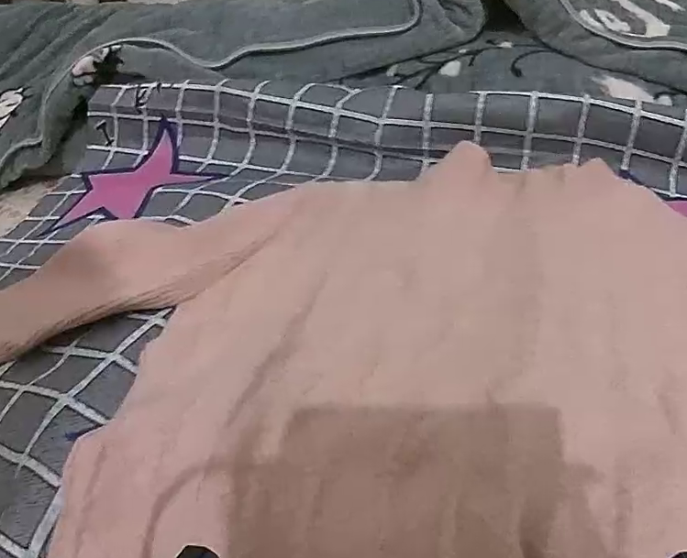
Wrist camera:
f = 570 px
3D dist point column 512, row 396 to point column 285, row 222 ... 223 mm
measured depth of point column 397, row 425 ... 210 mm
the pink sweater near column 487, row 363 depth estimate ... 242 mm
